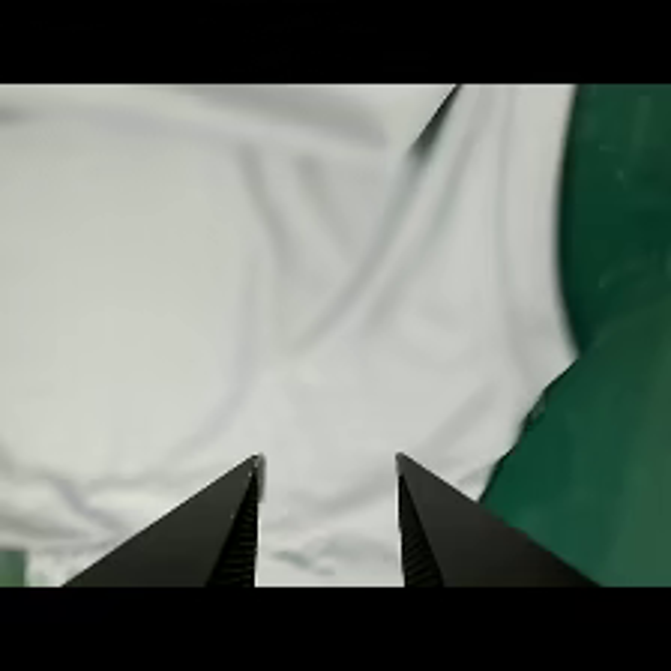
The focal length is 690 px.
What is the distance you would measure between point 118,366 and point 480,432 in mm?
149

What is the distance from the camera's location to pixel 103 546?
0.35 m

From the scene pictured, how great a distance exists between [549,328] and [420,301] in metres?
0.04

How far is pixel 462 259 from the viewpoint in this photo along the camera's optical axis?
221 millimetres

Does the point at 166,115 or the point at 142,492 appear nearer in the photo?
the point at 166,115

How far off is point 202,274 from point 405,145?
0.283 feet

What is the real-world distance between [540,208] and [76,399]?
0.21 m

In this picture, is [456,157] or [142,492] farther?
[142,492]

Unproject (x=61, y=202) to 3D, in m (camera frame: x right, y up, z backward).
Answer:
(-0.086, 0.064, -0.258)

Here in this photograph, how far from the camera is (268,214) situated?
0.23 metres

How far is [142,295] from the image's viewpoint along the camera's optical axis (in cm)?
26.7

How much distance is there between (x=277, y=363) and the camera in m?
0.26

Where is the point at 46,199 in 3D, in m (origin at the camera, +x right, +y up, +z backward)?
(-0.092, 0.065, -0.259)

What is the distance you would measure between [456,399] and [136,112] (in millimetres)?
149

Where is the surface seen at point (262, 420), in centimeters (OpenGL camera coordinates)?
(-1.2, -2.0, -27.8)

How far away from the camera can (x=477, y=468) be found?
259mm

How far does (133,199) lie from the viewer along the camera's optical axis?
0.25 meters

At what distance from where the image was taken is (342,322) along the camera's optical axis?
0.24 m

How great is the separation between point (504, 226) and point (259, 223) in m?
0.08

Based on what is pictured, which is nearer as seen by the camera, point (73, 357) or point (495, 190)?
point (495, 190)

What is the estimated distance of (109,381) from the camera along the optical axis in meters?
0.29
